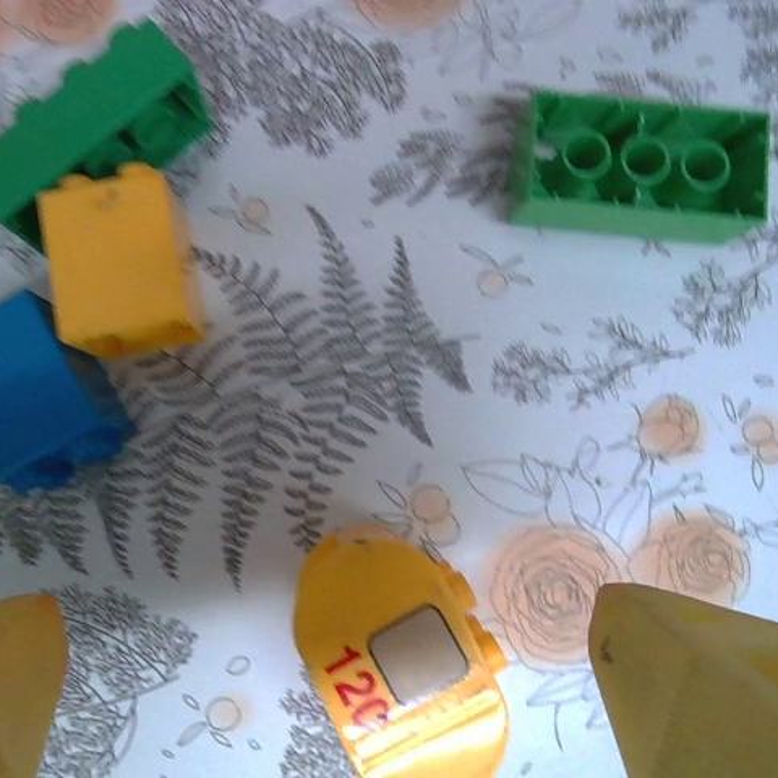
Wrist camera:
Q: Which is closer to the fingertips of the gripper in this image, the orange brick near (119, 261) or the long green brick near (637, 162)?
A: The orange brick
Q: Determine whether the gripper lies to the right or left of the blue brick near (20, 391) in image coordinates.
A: Right
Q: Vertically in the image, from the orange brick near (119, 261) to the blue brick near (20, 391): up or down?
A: Down
